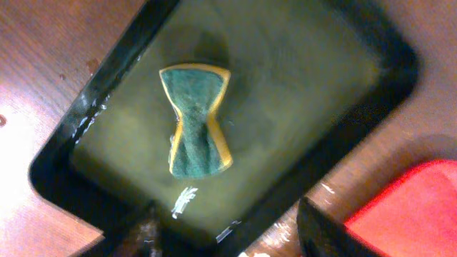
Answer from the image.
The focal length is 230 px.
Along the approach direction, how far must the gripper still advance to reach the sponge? about 3.8 in
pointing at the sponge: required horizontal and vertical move 1.0 in left, 1.1 in up
